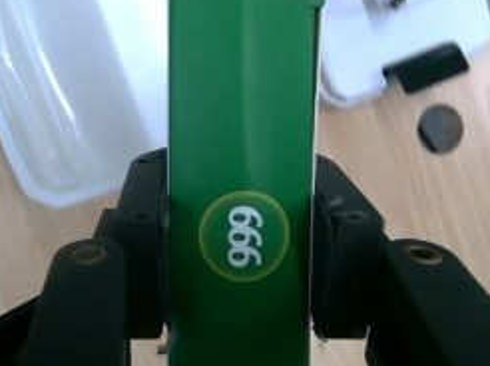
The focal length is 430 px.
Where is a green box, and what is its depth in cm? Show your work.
Location: (244, 14)
Edge pixels: (170, 182), (311, 182)
Size in the image = 311 - 170 = 141 px
Real size: about 2.8 cm
Distance = focal length * real size / size in the image = 430 * 2.8 / 141 = 8.5 cm
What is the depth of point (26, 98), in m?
0.357
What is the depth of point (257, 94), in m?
0.082
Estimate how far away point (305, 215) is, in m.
0.085
